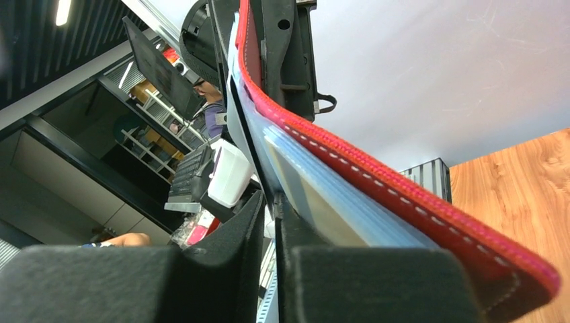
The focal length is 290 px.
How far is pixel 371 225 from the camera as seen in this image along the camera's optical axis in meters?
0.078

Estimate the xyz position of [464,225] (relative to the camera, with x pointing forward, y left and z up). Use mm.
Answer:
(66, -42, -15)

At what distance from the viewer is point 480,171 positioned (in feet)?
1.881

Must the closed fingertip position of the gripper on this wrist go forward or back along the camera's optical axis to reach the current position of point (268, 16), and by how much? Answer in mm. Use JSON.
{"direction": "forward", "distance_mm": 33}

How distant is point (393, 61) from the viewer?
0.566 meters

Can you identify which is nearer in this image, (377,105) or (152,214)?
(377,105)

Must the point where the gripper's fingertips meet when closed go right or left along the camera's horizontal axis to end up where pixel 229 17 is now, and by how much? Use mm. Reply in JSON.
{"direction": "left", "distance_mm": 28}

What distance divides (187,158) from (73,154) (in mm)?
3594

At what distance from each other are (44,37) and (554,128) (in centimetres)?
399.3

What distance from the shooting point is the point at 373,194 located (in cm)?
8.0

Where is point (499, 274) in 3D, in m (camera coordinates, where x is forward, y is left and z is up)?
(0.063, -0.048, -0.025)

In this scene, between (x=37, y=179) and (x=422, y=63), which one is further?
(x=37, y=179)

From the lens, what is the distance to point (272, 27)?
0.591 ft

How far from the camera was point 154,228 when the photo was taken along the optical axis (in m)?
3.991

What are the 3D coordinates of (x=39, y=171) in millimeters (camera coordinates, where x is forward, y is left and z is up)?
(3717, 3156, -158)

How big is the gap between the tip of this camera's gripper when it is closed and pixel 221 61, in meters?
0.122

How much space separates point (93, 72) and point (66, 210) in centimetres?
192.2

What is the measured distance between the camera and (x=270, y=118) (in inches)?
3.69

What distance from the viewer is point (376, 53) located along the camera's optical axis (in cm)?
56.7

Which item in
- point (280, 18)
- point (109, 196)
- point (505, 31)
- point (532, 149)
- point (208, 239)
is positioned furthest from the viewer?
point (109, 196)

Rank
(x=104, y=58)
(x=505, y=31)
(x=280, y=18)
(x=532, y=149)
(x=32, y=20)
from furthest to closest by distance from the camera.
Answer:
(x=104, y=58), (x=32, y=20), (x=532, y=149), (x=505, y=31), (x=280, y=18)

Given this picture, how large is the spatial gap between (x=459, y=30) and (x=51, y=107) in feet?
14.643

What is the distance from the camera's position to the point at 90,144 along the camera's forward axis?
3.985 metres

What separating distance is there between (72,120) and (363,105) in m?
4.447

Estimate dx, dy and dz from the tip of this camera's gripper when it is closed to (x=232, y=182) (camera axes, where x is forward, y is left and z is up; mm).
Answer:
(314, 73, -17)

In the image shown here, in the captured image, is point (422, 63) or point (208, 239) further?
point (422, 63)

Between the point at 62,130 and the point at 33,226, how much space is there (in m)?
1.257
